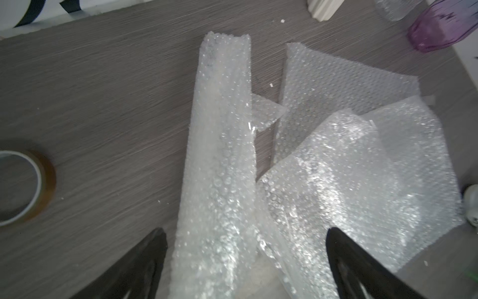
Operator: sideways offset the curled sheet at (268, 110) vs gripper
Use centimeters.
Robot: right by 3.4
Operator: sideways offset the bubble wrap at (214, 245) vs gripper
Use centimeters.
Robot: left by 2.7
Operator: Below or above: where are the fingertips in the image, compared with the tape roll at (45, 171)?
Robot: below
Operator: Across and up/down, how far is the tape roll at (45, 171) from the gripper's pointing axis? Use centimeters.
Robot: left by 24.8, down by 3.6
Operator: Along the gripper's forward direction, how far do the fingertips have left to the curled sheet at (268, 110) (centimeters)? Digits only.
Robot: 16.0
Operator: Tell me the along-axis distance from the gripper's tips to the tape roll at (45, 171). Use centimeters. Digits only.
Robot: 10.9
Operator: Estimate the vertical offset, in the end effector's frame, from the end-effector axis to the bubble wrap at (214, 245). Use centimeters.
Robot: down by 6.5
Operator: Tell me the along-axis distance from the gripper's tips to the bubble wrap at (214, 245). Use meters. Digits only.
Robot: 0.039
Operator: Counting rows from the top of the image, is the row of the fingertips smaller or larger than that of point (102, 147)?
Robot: larger
